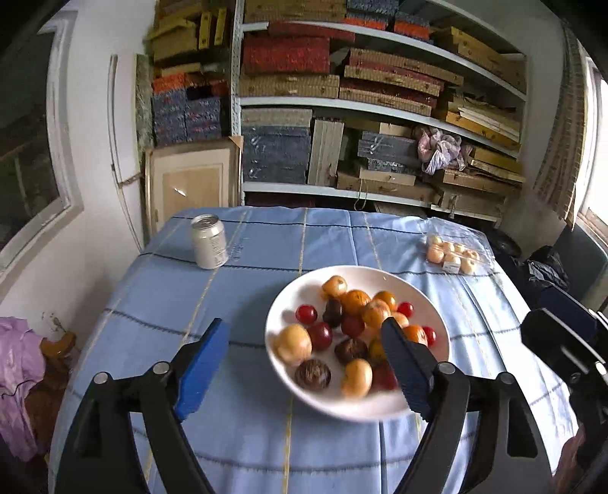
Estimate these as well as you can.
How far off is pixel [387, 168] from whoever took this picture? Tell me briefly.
It's 1206 mm away.

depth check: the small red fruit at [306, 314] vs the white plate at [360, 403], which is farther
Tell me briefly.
Looks like the small red fruit.

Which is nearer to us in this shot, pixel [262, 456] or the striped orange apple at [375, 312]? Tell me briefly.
Pixel [262, 456].

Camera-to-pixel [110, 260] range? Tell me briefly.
Roughly 1006 mm from the viewpoint.

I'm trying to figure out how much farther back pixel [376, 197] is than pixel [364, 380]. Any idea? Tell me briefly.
About 1079 mm further away.

